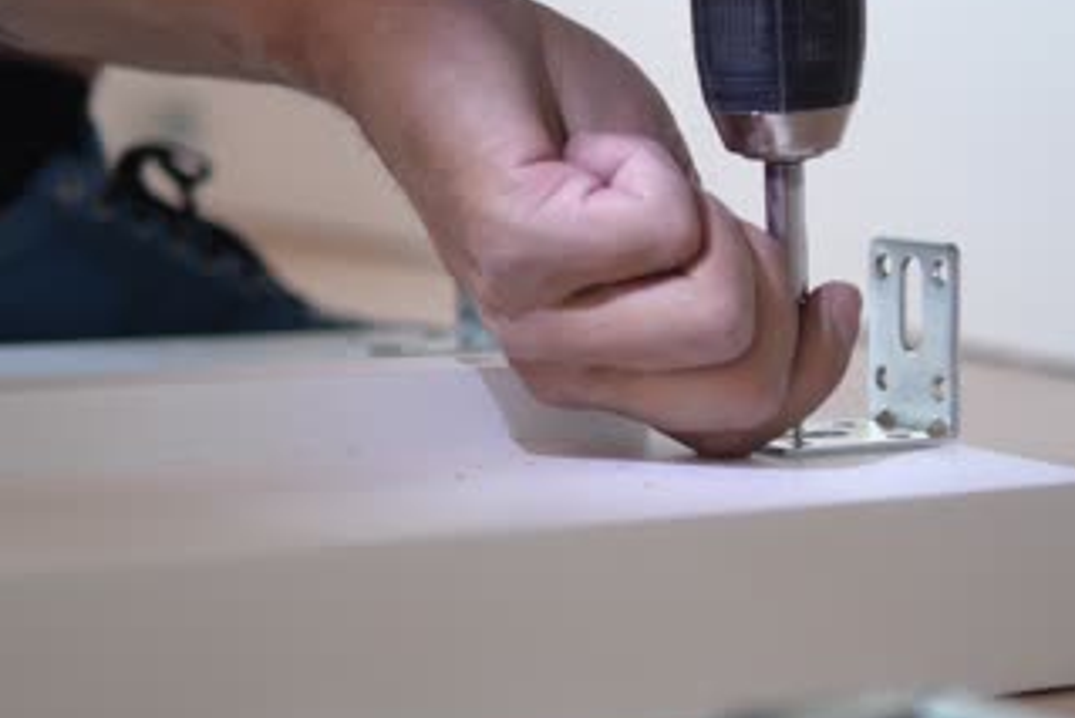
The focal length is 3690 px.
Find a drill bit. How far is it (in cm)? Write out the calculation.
Position in the image: (790, 230)
Endpoints: (783, 163), (800, 446)
Size in pixels = √((800 − 783)² + (446 − 163)²) = 284 px
True size ≈ 5.8 cm
Distance from the camera = focal length × true size ÷ size in pixels = 3690 × 5.8 ÷ 284 = 75.4 cm
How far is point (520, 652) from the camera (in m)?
0.678
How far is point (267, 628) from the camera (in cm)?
66.1
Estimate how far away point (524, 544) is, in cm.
67.6
